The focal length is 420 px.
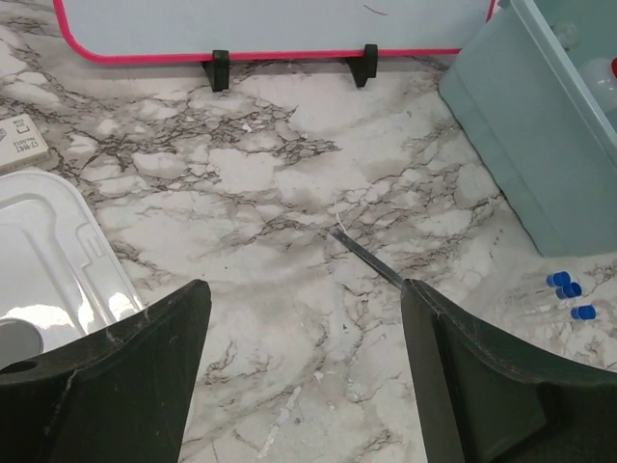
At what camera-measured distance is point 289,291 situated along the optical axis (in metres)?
0.351

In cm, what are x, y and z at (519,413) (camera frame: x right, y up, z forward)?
(3.2, -2.7, 6.1)

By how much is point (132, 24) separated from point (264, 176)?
15.1cm

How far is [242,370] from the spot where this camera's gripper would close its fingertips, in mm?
198

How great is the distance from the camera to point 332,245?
37.6 cm

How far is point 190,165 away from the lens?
349 millimetres

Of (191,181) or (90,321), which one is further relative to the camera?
(191,181)

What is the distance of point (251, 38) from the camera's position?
360 millimetres

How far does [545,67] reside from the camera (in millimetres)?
350

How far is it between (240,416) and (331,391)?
0.248ft

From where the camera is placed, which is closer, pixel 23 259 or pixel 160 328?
pixel 160 328

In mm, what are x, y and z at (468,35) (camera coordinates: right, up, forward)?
(177, 217, 453)

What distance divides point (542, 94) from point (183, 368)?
385mm

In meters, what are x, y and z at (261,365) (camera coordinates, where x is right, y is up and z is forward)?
(-0.036, -0.104, 0.326)

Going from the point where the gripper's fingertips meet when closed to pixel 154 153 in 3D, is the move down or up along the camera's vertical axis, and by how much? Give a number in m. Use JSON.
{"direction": "up", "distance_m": 0.083}

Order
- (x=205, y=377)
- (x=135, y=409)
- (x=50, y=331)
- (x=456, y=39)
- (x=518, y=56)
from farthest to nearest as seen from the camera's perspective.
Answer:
1. (x=456, y=39)
2. (x=518, y=56)
3. (x=205, y=377)
4. (x=50, y=331)
5. (x=135, y=409)

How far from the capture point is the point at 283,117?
0.393 m

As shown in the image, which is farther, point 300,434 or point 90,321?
point 300,434

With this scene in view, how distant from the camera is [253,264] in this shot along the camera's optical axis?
345mm

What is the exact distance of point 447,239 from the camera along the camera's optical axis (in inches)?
16.74

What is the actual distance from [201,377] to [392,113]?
319 millimetres

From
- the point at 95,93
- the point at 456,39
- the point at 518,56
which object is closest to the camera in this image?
the point at 95,93

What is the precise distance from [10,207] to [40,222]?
21 millimetres

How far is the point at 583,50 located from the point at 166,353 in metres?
0.586

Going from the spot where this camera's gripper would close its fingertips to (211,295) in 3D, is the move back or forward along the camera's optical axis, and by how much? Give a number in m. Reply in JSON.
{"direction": "forward", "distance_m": 0.178}

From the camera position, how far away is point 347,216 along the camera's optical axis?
1.280 feet

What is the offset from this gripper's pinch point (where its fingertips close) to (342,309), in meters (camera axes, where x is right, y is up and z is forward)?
(0.030, -0.047, 0.214)
